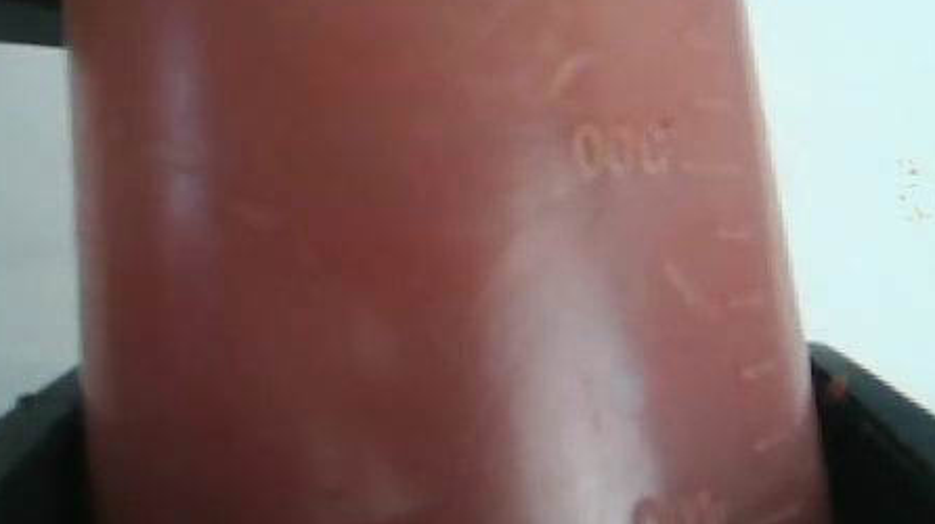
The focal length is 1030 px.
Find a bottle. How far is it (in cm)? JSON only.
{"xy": [420, 229], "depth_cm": 7.6}
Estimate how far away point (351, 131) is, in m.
0.08
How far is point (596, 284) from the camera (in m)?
0.08
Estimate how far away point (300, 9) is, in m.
0.08
